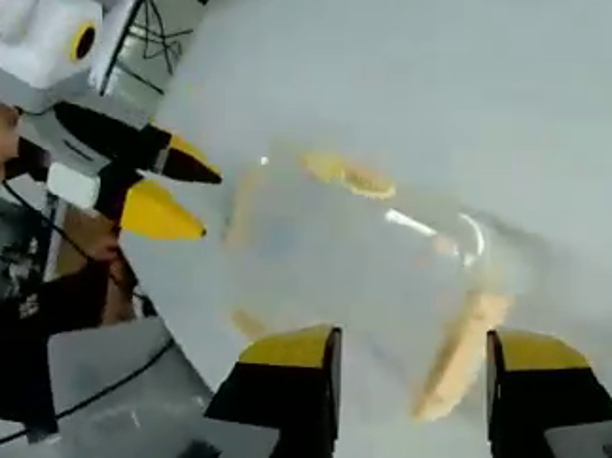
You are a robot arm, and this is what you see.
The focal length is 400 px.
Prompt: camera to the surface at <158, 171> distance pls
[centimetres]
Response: Roughly 27.2 centimetres from the viewpoint.

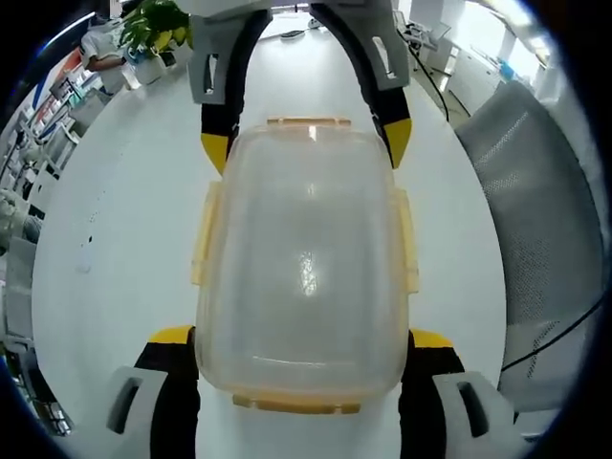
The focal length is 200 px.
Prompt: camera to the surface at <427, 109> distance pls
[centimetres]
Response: Roughly 25.6 centimetres from the viewpoint.

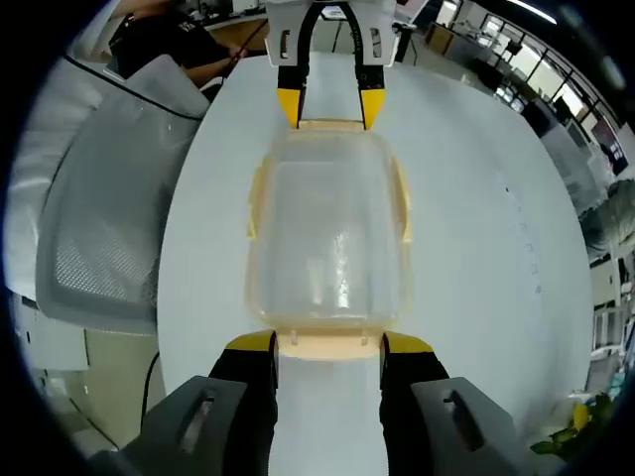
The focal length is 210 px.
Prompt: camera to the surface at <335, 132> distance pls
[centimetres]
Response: Roughly 18.1 centimetres from the viewpoint.

